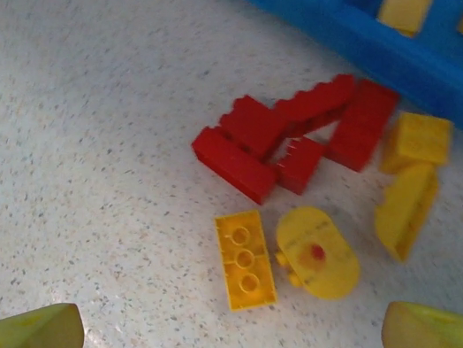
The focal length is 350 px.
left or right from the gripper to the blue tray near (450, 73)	Right
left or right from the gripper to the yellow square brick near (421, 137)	Right
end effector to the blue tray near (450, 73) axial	163 mm
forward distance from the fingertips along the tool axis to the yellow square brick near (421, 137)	152 mm
